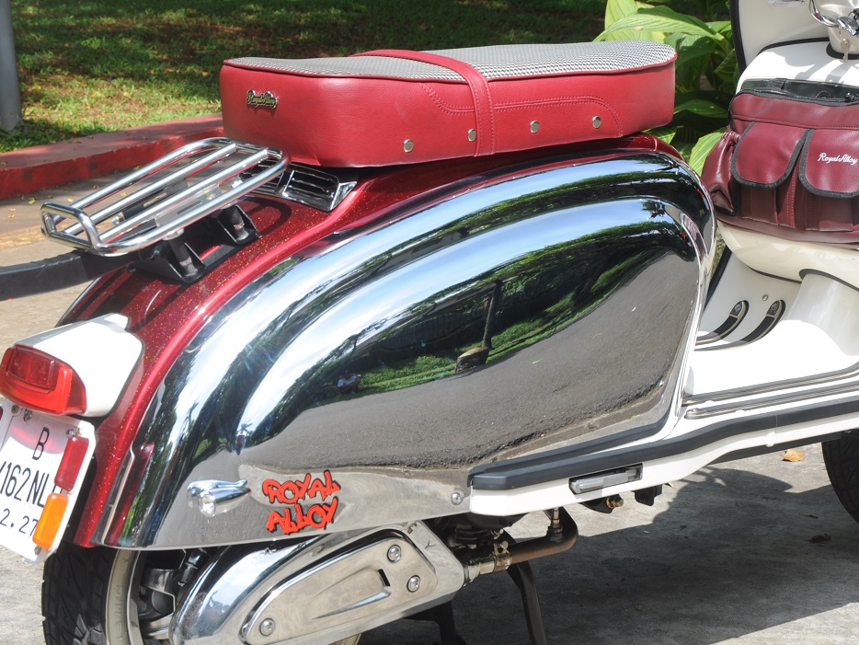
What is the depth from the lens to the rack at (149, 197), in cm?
268.4
